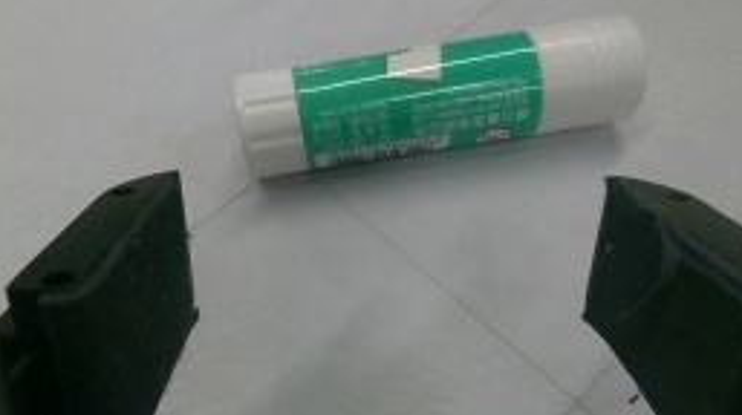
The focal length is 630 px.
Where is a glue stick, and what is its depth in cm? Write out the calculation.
Pixel: (538, 82)
Edges: (239, 129), (641, 64)
Size in pixels = √((641 - 239)² + (129 - 64)²) = 407 px
Actual size ≈ 9.6 cm
Distance from the camera = focal length × actual size / size in pixels = 630 × 9.6 / 407 = 14.9 cm
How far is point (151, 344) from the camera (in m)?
0.09
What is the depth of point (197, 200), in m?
0.16
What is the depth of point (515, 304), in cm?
14.3
